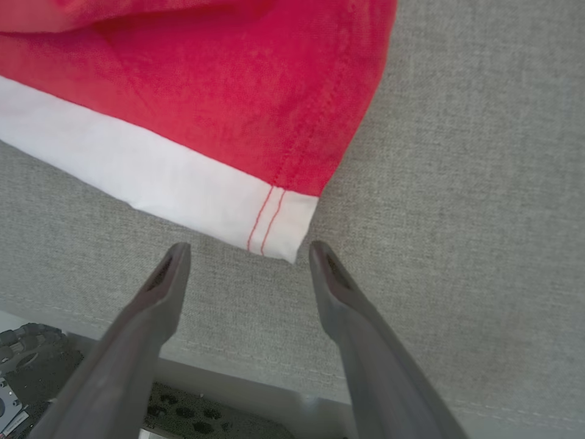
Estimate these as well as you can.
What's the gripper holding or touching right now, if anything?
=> Nothing that I can see
How far is the garment at <210, 92> from the point at <509, 371>, in cm?
=> approx 15.3 centimetres
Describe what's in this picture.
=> A gripper's two dark fingers are over a grey fabric-like surface, near the corner of a red cloth with a white stitched border, with some dark hardware at the bottom left.
I'm wondering how far the point at <145, 335> is from the point at <398, 233>. [cm]
=> It's about 8.9 centimetres.
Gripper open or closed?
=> Open
Range to the garment at <210, 92>, in cm?
=> 10.4 centimetres, roughly.
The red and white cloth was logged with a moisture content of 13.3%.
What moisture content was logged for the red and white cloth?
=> It was logged at 13.3%.
